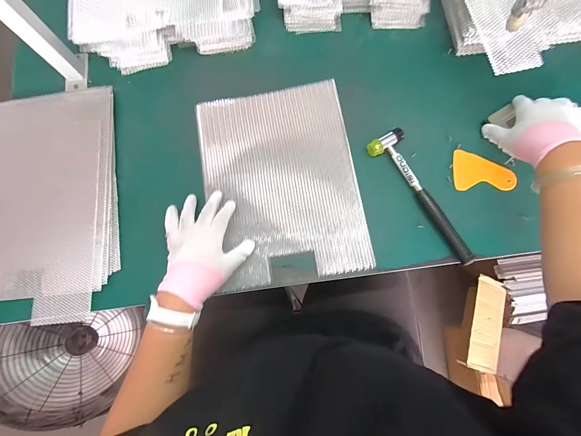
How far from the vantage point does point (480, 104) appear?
516mm

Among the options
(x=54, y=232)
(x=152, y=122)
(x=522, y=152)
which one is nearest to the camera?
(x=522, y=152)

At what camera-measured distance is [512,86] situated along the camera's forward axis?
1.666 ft

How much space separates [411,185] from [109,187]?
0.50 meters

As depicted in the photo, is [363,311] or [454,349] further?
[454,349]

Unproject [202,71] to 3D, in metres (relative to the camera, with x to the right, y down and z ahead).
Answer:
(-0.168, -0.279, 0.549)

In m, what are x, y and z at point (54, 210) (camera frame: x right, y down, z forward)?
(-0.523, -0.016, 0.637)

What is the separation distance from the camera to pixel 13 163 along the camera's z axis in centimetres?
53.7

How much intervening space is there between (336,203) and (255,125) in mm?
200

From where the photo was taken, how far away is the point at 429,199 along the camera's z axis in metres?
0.46

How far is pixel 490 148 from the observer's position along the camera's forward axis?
0.49 metres

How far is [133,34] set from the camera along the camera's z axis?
491 mm

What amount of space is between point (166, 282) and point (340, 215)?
0.910 ft

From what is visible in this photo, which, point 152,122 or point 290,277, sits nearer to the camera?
point 290,277

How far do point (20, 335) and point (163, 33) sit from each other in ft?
2.75

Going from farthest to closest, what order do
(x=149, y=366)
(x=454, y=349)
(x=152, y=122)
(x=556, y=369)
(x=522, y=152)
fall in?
(x=454, y=349) → (x=152, y=122) → (x=522, y=152) → (x=149, y=366) → (x=556, y=369)

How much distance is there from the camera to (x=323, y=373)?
0.29 metres

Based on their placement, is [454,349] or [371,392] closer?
[371,392]

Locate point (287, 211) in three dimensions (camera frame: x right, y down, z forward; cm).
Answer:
(-0.5, -1.1, 48.4)

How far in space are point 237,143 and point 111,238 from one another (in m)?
0.26

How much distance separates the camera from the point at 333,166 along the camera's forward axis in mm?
491

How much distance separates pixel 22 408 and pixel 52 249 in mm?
505

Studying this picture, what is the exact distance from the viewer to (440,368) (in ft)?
3.62
